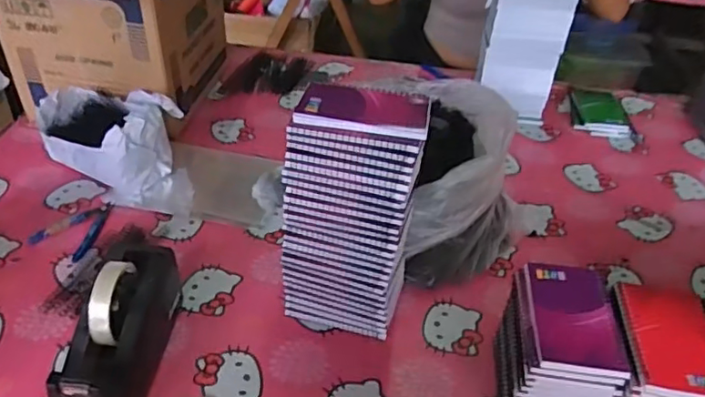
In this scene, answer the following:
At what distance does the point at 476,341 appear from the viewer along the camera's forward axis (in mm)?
727

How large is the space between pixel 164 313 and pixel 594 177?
0.749 meters

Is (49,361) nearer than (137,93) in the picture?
Yes

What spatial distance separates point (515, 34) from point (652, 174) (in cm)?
35.4

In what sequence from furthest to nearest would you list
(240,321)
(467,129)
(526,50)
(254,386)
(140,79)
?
(526,50) → (140,79) → (467,129) → (240,321) → (254,386)

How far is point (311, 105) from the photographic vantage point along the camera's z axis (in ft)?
1.936

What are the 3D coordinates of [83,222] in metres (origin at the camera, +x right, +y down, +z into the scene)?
(-0.395, 0.035, 0.853)

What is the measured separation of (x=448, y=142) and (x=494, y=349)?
294 millimetres

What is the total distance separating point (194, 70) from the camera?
1089 mm

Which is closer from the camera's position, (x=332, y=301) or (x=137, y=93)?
(x=332, y=301)

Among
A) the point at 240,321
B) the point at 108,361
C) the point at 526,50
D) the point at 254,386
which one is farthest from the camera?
the point at 526,50

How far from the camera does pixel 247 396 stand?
65.0 cm

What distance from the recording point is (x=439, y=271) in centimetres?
78.6

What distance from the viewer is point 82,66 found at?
3.243 ft

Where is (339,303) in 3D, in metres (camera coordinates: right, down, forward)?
(-0.016, 0.128, 0.706)

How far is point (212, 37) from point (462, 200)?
2.271ft

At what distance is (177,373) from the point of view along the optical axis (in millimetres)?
662

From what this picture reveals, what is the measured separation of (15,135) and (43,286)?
1.315ft

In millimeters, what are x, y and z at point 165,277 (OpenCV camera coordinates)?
(-221, 93, 686)

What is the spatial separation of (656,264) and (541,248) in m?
0.165

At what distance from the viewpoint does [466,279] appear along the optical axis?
2.614ft

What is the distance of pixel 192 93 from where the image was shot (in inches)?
42.85

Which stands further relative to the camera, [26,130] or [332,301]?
[26,130]
